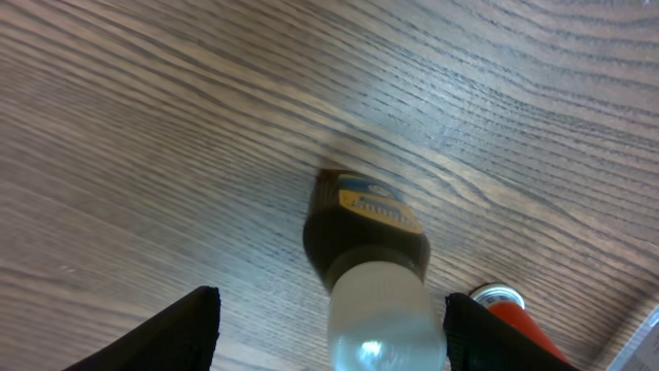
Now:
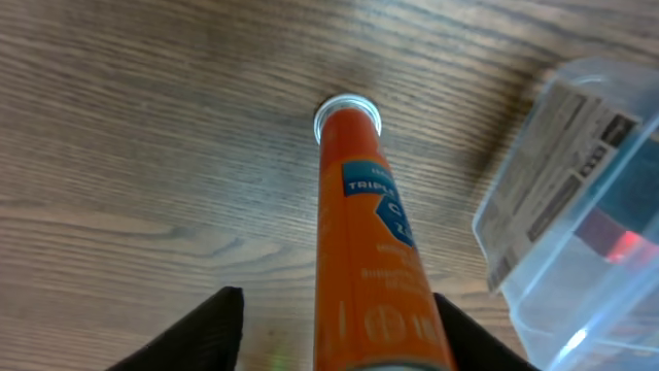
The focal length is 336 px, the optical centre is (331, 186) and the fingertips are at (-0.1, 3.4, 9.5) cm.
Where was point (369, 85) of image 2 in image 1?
[519, 280]
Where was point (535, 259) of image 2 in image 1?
out of view
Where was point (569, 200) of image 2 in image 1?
out of view
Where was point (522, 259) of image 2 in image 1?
out of view
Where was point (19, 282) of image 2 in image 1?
out of view
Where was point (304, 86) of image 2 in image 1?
[468, 273]
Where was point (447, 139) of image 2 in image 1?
[570, 330]
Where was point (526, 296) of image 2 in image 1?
out of view
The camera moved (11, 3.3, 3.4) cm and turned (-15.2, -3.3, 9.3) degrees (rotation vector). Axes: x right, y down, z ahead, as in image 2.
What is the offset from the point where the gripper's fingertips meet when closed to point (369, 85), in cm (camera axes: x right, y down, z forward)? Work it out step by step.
Match in image 1: (519, 280)
Lens distortion: small
Without the rotation = (519, 280) rotated by (15.2, 3.3, -9.3) degrees = (546, 157)
Disparity in x = 546 - 369 = 177 px
Pixels from centre = 546 - 331 = 215 px
Depth = (focal length * move right - pixels from centre * move ahead) / disparity = (336 * 11 - 215 * 3.4) / 177 = (3696 - 731) / 177 = 2965 / 177 = 16.8 cm
Right of the camera = (x - centre x) * depth / focal length = (369 - 331) * 16.8 / 336 = 1.9 cm
Down from the camera = (y - centre y) * depth / focal length = (85 - 186) * 16.8 / 336 = -5.1 cm
From the fingertips = (right, down, depth) - fingertips = (1.9, -5.1, 16.8) - (-0.1, 3.4, 9.5) = (2.0, -8.5, 7.3) cm
Is that point where the fingertips would close? no
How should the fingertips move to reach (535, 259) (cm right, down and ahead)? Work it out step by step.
Match in image 1: out of view, so can't triangulate
Estimated depth ≈ 13.3 cm
Right of the camera = (x - centre x) * depth / focal length = (535 - 331) * 13.3 / 336 = 8.1 cm
Down from the camera = (y - centre y) * depth / focal length = (259 - 186) * 13.3 / 336 = 2.9 cm
From the fingertips = (right, down, depth) - fingertips = (8.1, 2.9, 13.3) - (-0.1, 3.4, 9.5) = (8.2, -0.5, 3.8) cm
Is that point where the fingertips would close? no
